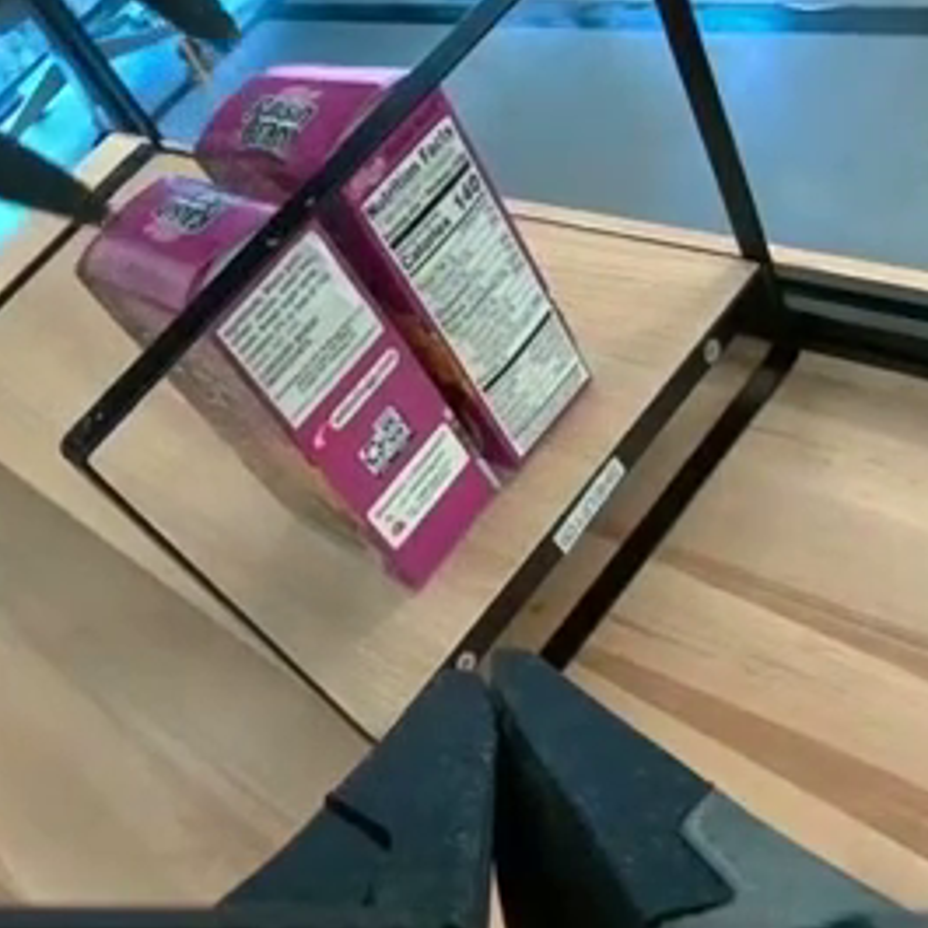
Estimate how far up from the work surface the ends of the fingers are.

About 21.1 cm.

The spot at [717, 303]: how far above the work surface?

About 4.5 cm.

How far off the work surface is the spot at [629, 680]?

About 0.0 cm.

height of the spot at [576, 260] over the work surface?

About 4.5 cm.

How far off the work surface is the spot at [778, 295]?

About 2.8 cm.

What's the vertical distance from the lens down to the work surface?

About 29.9 cm.

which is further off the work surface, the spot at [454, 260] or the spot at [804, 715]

The spot at [454, 260].

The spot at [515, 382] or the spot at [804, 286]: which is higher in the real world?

The spot at [515, 382].

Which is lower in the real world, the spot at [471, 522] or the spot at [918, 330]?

The spot at [918, 330].

